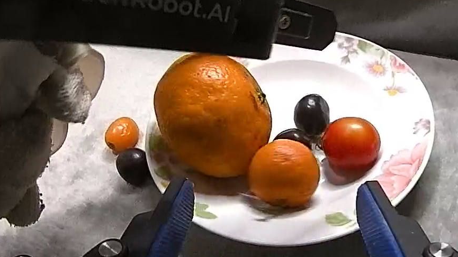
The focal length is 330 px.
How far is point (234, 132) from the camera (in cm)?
16.3
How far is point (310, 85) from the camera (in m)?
0.24
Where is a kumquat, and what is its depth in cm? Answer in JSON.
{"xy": [122, 134], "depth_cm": 21.8}
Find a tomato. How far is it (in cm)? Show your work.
Position in the image: (351, 142)
Endpoints: (321, 144), (380, 144)
Apparent size = 380 - 321 = 59 px
Actual size ≈ 3.3 cm
Depth = focal length × actual size / apparent size = 330 × 3.3 / 59 = 18.5 cm
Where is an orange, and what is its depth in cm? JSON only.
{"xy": [213, 115], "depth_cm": 15.7}
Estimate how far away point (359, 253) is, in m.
0.15
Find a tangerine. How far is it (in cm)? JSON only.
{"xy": [284, 174], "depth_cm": 15.5}
